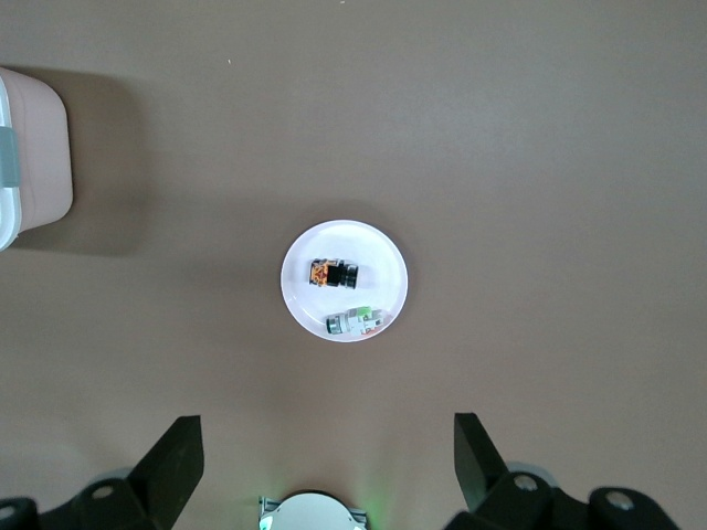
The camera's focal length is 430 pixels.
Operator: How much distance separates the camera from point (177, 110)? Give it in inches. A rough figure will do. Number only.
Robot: 23
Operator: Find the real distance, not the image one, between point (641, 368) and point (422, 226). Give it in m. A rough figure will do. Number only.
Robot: 0.40
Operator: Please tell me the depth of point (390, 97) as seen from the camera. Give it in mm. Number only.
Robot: 572
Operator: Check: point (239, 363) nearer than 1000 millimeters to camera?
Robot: yep
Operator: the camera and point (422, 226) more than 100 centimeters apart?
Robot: nope
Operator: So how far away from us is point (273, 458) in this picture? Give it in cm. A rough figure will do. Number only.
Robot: 72
